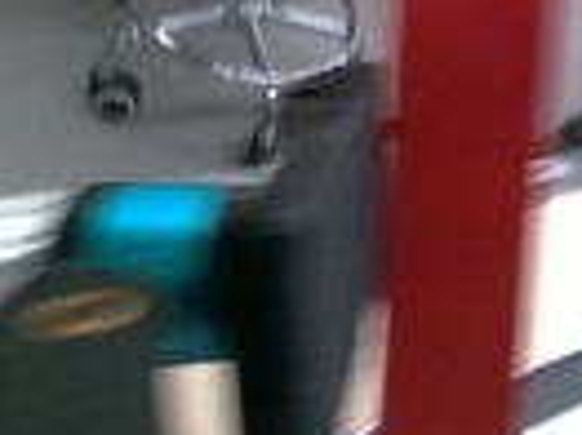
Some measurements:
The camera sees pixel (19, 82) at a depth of 4.2 feet.
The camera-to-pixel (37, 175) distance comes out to 4.0 feet.
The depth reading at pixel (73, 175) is 4.0 feet.
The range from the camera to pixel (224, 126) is 4.4 feet.
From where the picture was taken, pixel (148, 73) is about 4.5 feet away.
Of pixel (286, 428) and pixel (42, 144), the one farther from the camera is pixel (42, 144).
